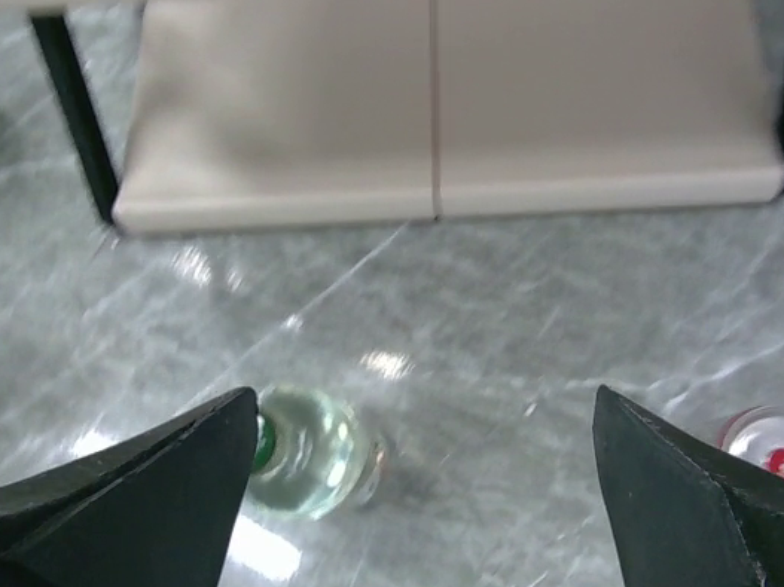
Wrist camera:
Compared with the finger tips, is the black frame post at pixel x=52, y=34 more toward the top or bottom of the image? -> top
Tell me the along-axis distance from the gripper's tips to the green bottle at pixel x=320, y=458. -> 3.4 cm
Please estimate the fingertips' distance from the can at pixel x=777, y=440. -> 27.6 cm
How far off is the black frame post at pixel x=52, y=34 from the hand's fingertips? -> 37.8 cm
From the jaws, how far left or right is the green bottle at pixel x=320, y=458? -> 4.6 cm to the left
